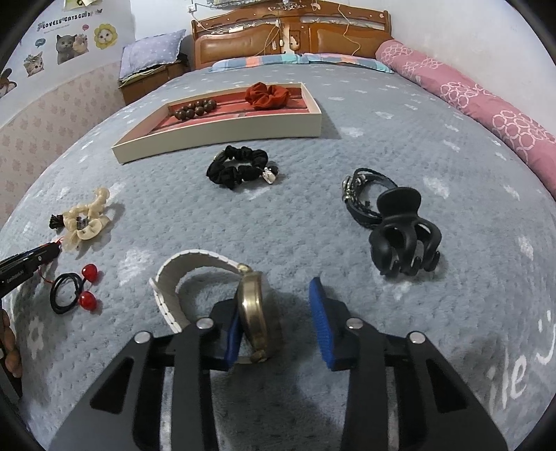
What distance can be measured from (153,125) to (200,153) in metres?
0.237

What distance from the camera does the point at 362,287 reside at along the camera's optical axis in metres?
0.122

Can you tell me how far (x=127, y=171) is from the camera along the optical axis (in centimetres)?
25.5

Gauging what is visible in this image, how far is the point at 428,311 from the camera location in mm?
101

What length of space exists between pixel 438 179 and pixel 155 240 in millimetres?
300

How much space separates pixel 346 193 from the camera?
0.171 meters

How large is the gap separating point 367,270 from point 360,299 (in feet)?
0.075

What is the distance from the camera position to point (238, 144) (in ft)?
0.859

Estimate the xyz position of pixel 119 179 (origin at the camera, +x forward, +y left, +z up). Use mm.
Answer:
(242, 231, 70)

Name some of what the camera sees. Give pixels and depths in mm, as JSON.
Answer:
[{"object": "cream tray", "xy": [222, 133], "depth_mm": 257}, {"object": "watch", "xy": [255, 318], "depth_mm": 79}]

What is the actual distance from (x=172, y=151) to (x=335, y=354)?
315 mm

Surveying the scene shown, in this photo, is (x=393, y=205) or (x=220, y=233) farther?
(x=220, y=233)

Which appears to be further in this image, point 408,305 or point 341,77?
point 341,77

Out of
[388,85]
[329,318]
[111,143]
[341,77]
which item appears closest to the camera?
[329,318]

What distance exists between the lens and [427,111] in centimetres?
38.8

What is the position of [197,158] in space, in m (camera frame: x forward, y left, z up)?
(0.248, 0.103, 0.089)

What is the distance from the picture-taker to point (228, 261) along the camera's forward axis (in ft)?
0.374

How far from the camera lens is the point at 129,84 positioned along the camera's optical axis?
4.190 feet
